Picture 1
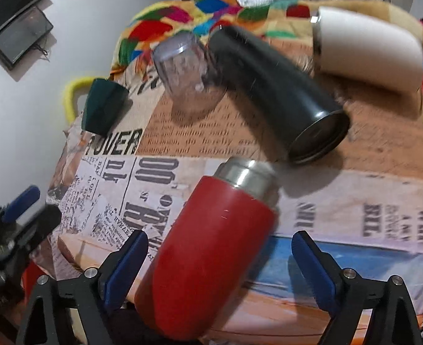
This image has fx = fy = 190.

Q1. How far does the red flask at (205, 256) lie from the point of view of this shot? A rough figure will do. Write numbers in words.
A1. four inches

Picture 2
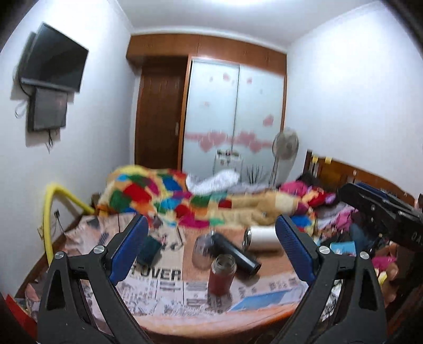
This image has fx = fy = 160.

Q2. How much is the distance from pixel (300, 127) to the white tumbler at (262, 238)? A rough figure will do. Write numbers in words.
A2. seventy-five inches

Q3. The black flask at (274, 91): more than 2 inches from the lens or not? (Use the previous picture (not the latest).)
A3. yes

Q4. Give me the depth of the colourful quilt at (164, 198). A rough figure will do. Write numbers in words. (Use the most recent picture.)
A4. forty inches

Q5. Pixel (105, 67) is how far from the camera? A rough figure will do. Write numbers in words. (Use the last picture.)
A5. fifty-three inches

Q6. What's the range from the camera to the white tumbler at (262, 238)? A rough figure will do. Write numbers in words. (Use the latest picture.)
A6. nineteen inches

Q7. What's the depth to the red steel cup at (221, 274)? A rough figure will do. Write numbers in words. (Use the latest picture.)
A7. twelve inches

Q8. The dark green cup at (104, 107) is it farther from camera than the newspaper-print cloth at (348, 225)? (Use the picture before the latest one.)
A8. yes

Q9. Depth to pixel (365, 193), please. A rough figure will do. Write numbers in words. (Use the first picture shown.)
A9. five inches

